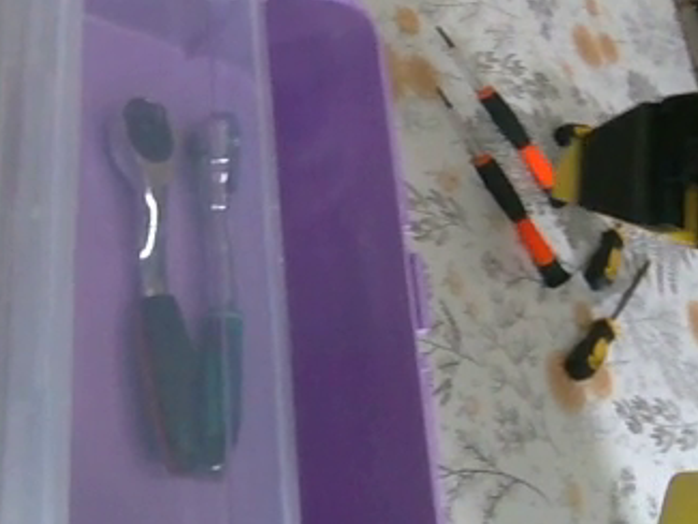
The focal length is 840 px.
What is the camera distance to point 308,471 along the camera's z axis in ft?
1.147

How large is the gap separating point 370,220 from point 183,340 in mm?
90

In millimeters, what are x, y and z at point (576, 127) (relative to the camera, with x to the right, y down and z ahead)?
(160, -96, 611)

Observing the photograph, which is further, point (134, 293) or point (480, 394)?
point (480, 394)

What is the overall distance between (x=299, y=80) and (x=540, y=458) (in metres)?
0.252

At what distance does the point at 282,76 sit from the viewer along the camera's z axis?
396 mm

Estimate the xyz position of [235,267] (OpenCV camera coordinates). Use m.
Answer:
(-0.047, 0.002, 0.342)

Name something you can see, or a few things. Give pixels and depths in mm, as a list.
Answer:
- ratchet (144,282): 321 mm

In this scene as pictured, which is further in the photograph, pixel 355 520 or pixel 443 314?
pixel 443 314

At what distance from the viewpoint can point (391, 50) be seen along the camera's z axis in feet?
1.636

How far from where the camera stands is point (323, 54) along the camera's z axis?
0.375 meters

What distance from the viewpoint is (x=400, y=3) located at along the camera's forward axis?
522 millimetres

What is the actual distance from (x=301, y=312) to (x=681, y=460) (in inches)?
14.07

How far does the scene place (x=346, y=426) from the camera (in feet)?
1.112

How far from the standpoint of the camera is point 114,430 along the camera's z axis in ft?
0.978

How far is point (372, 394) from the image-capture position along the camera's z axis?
332 mm

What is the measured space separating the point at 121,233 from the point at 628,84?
0.541 meters

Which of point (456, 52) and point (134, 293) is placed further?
point (456, 52)
